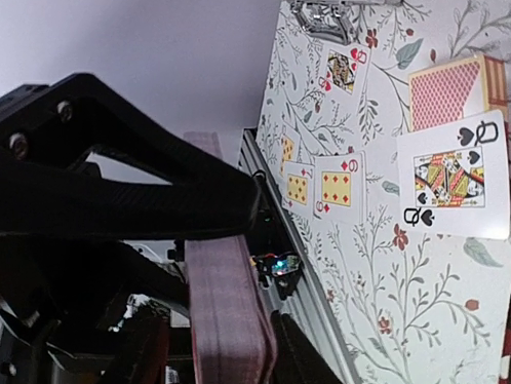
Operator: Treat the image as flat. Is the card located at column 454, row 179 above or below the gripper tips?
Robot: Above.
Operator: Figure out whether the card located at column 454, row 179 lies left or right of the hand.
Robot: right
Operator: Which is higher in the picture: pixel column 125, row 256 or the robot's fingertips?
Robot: Pixel column 125, row 256.
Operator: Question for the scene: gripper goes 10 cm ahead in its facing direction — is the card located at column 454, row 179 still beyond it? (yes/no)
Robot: No.
